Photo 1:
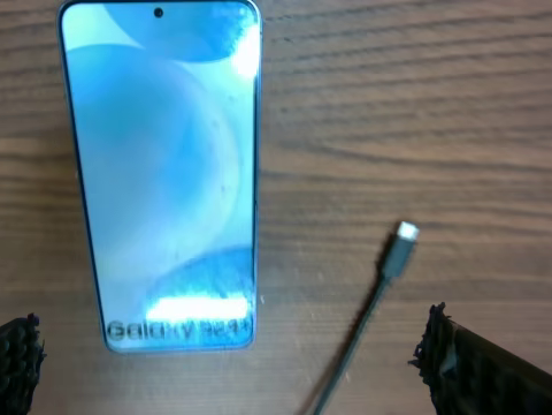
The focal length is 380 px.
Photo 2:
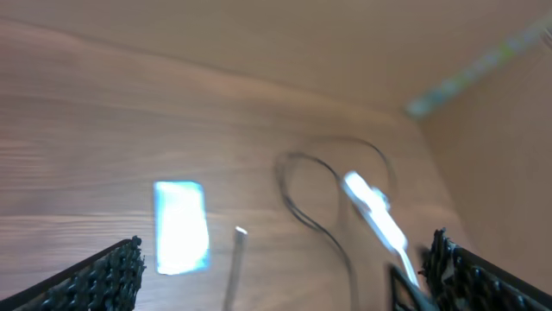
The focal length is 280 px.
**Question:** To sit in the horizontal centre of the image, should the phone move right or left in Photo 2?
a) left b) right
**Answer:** b

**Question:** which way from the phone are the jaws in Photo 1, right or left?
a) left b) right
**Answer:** b

